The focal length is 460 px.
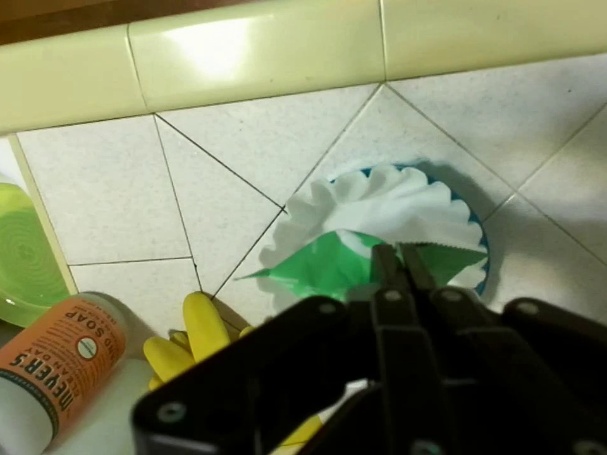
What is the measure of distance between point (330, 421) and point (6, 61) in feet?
1.10

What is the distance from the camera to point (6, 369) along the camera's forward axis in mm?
293

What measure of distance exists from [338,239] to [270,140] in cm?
14.2

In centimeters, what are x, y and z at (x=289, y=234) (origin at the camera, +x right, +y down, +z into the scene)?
(-0.8, 0.4, 28.1)

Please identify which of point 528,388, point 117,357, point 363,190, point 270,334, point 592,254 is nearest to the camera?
point 528,388

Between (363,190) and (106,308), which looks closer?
(363,190)

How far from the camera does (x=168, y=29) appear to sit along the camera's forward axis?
11.33 inches

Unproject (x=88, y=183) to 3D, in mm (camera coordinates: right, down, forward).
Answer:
(-159, -32, 344)

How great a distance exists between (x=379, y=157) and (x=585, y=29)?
0.13 meters

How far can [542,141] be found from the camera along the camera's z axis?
0.933 ft

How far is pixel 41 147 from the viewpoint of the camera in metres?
0.34

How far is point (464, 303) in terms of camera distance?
0.410 feet

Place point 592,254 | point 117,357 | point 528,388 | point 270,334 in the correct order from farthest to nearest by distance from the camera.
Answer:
point 117,357, point 592,254, point 270,334, point 528,388

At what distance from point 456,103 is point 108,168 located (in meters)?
0.24

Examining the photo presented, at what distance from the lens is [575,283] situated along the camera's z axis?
318 millimetres

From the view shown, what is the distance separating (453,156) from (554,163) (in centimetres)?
6.2

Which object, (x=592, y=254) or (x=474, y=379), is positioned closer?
(x=474, y=379)

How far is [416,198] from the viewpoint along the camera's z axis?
266 mm

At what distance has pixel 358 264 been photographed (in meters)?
0.18

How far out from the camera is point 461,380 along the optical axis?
10.2cm

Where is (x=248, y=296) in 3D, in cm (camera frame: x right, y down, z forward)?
(-4.3, 5.4, 36.4)

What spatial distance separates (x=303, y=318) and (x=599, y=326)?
0.07 metres

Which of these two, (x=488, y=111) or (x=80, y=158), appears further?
(x=80, y=158)
